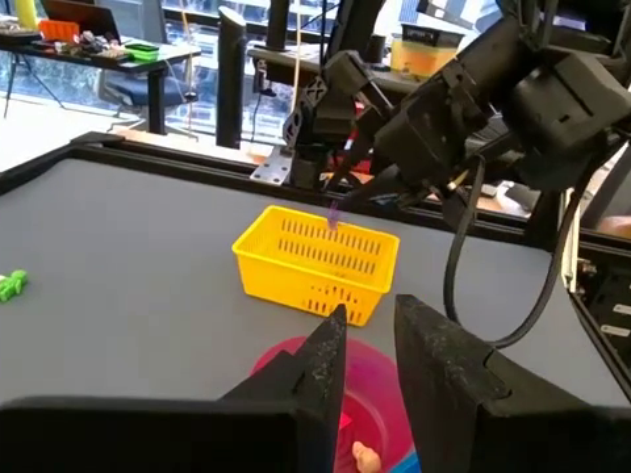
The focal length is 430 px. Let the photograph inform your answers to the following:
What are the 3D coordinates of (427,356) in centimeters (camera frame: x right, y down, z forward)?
(2.0, 2.1, 7.4)

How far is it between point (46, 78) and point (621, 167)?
11.949 ft

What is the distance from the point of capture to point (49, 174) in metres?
0.62

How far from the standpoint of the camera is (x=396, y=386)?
12.83 inches

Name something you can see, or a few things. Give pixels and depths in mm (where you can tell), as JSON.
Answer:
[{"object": "purple spider", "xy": [333, 216]}, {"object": "yellow basket", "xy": [317, 256], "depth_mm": 509}]

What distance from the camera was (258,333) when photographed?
0.40 meters

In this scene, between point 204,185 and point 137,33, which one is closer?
point 204,185

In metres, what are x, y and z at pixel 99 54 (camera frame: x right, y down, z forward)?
(-0.955, -0.804, 1.882)

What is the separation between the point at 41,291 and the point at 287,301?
0.769ft

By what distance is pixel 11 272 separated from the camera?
0.42m

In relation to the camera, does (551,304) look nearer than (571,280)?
Yes

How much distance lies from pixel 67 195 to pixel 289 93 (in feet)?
2.11

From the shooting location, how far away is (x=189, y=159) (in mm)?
717

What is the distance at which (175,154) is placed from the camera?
0.72 meters

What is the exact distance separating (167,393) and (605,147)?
354 mm

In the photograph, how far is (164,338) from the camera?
37.6 cm

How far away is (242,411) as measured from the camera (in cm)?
3.5
